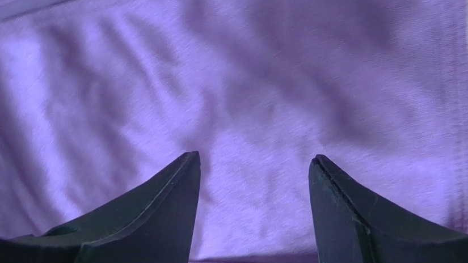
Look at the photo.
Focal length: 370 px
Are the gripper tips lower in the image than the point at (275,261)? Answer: no
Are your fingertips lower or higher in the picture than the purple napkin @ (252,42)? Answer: lower
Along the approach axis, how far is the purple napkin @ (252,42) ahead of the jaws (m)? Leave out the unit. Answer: 0.04
